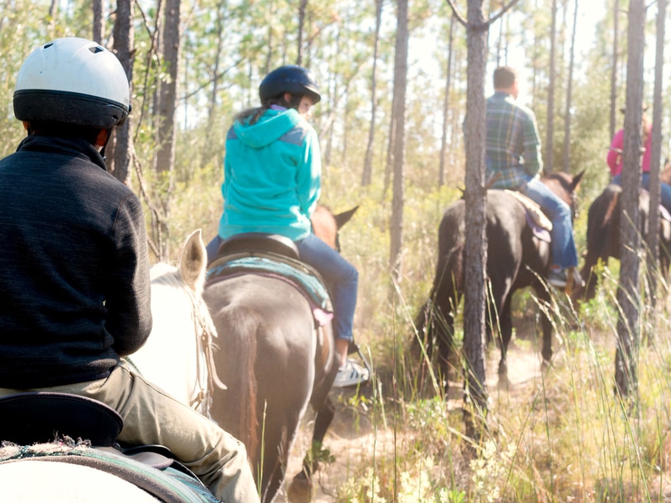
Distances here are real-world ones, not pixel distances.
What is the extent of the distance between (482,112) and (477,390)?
189 cm

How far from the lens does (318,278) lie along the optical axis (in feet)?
14.4

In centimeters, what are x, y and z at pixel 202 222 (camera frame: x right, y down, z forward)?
(-200, -43, 1088)

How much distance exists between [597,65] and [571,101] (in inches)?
106

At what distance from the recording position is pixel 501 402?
5844 millimetres

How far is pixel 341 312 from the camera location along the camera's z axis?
4678 mm

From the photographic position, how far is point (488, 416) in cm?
427

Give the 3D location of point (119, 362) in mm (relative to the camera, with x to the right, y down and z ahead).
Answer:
(-640, 328, 2134)

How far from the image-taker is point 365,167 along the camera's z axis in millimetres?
24599

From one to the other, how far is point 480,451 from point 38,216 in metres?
2.86

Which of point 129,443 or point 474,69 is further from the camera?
point 474,69

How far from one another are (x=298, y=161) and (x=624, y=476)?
266 cm

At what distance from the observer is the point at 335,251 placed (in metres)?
4.70

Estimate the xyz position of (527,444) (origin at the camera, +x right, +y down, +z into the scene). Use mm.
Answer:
(1128, 1141, 4362)

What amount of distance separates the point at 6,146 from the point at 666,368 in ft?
22.7

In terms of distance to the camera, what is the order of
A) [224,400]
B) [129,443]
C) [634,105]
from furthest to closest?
[634,105], [224,400], [129,443]

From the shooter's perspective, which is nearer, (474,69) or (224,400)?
(224,400)

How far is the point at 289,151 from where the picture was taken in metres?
4.43

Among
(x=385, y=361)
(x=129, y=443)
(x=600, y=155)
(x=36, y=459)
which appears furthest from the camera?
(x=600, y=155)

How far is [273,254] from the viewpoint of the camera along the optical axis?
4.32 meters

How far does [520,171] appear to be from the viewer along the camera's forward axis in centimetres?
763

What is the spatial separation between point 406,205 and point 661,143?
358 inches

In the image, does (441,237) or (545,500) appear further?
(441,237)
